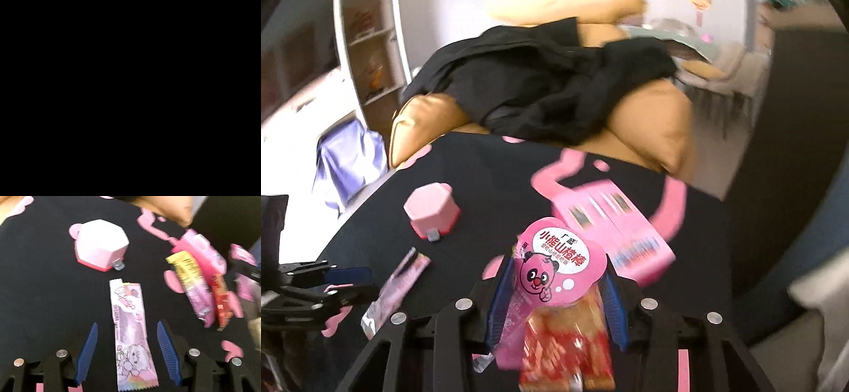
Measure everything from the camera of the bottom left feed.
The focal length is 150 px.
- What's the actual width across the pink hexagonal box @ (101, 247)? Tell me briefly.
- I'd put it at 69 mm.
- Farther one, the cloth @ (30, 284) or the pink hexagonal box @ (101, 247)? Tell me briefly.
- That's the pink hexagonal box.
